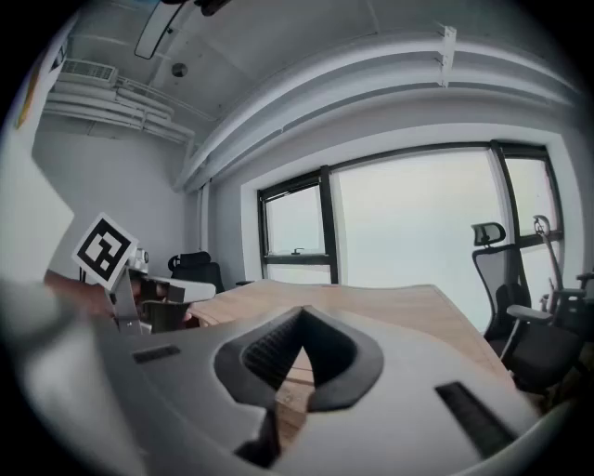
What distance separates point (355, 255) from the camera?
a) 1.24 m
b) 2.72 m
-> a) 1.24 m
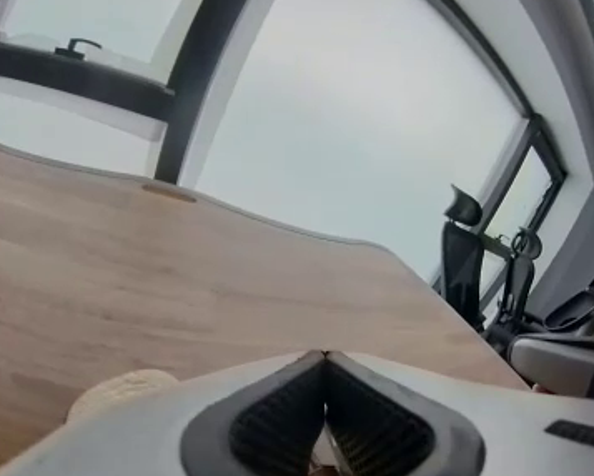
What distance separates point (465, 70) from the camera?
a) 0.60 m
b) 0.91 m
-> b) 0.91 m
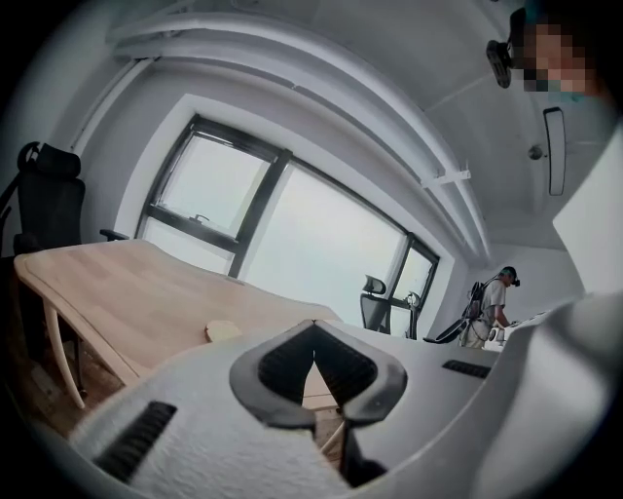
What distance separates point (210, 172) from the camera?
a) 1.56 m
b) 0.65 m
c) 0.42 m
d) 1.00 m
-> d) 1.00 m
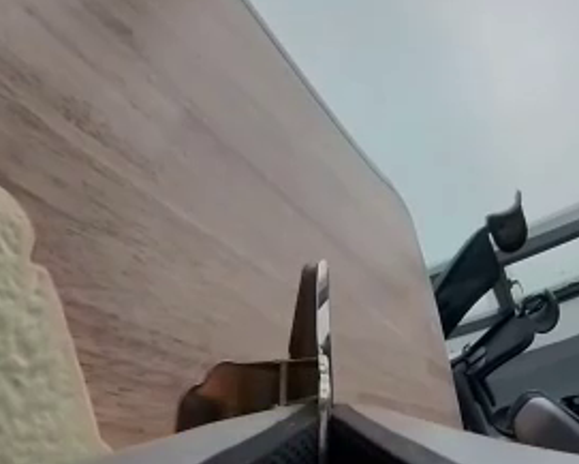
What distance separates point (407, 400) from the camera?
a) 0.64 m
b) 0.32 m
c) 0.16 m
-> b) 0.32 m
